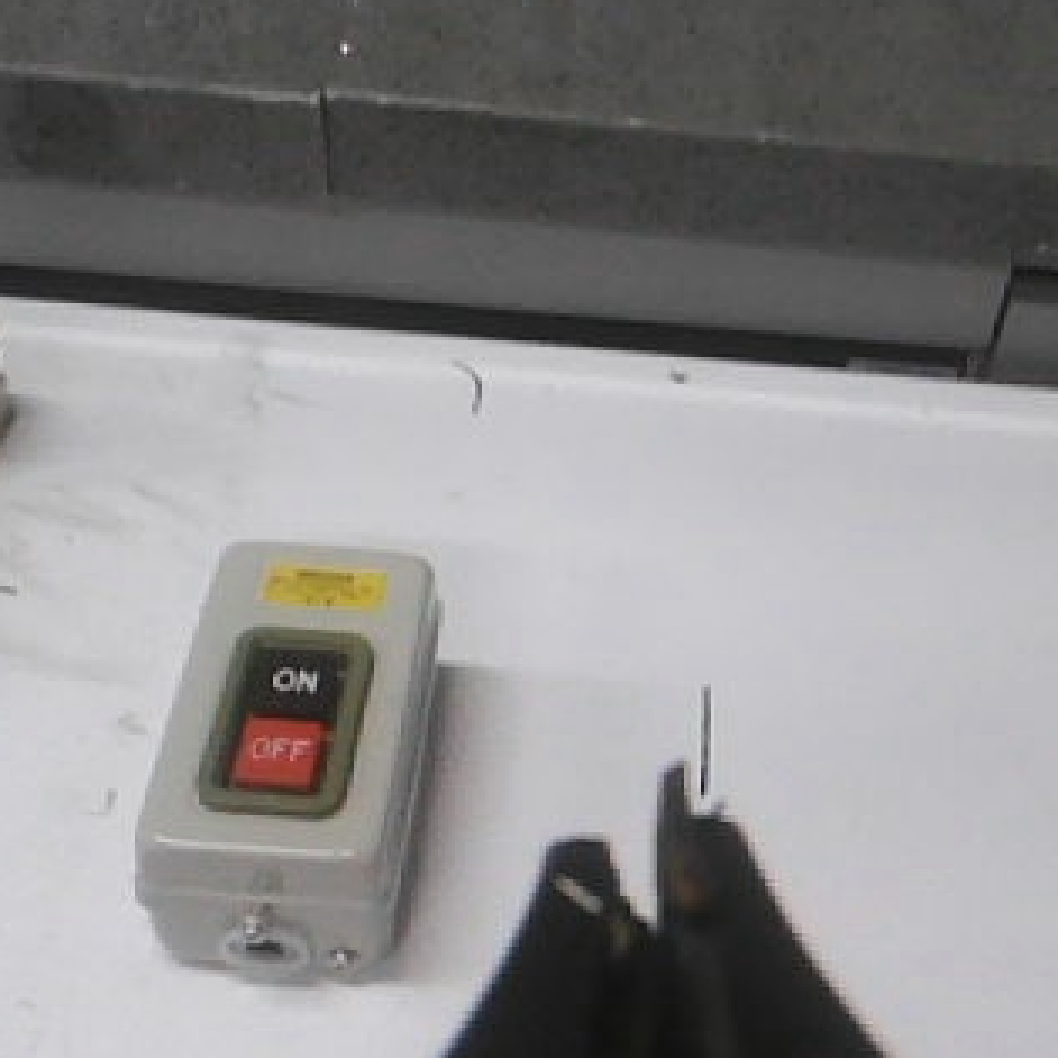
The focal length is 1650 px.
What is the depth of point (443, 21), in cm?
53.5
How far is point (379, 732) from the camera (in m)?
0.38
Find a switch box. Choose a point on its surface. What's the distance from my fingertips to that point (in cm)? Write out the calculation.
Where the fingertips would meet: pixel (663, 961), depth ≈ 11.7 cm
Switch box: pixel (274, 830), depth ≈ 36.4 cm
Forward = object depth - fingertip depth = 36.4 - 11.7 = 24.7 cm
Right of the fingertips ≈ -7.9 cm
Down from the fingertips ≈ 3.9 cm
Distance = sqrt(forward^2 + right^2 + down^2) = sqrt(24.7^2 + (-7.9)^2 + 3.9^2) = 26.2 cm
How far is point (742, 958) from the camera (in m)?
0.09
